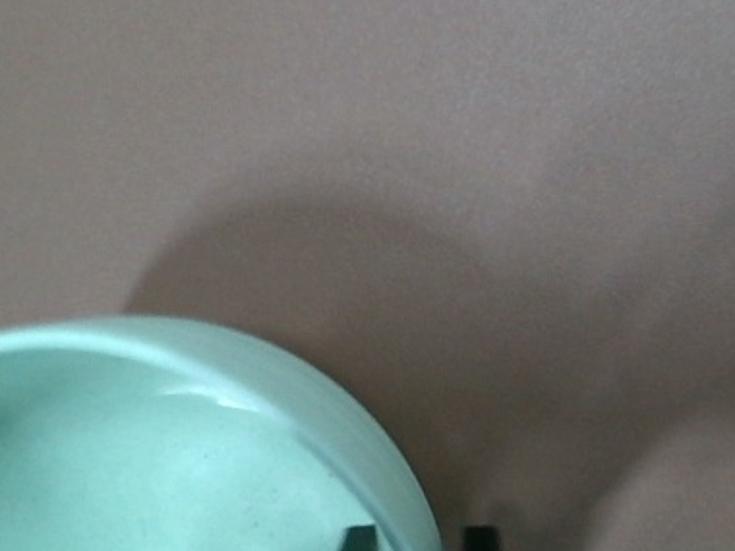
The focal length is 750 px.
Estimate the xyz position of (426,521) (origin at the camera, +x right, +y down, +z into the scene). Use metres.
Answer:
(0.013, 0.054, 0.162)

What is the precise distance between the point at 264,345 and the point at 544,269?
67mm

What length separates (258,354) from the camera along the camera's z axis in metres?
0.17

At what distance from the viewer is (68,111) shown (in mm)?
198

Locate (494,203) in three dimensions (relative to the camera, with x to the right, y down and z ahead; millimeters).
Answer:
(28, -16, 165)

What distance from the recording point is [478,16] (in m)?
0.16

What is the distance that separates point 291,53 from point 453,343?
0.08m

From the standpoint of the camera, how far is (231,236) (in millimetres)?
189

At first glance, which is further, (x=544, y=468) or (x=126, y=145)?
(x=126, y=145)

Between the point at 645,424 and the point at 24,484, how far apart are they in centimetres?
14.3

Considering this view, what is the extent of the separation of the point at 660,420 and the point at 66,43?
168 mm

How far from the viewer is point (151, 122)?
19.1 cm

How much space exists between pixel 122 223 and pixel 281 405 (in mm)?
82

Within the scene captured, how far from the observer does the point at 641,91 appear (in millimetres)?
150

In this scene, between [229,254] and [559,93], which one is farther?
[229,254]

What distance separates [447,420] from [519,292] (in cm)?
3.6

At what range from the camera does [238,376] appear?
0.483 ft

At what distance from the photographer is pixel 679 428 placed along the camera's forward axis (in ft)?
0.52

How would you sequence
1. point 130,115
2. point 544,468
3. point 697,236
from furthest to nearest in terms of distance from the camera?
point 130,115, point 544,468, point 697,236

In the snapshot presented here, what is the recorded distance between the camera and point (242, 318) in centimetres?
19.2

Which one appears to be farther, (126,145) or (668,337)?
(126,145)

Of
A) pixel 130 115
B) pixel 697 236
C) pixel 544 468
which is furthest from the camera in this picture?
pixel 130 115

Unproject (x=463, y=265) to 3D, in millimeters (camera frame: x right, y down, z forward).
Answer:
(22, -2, 170)
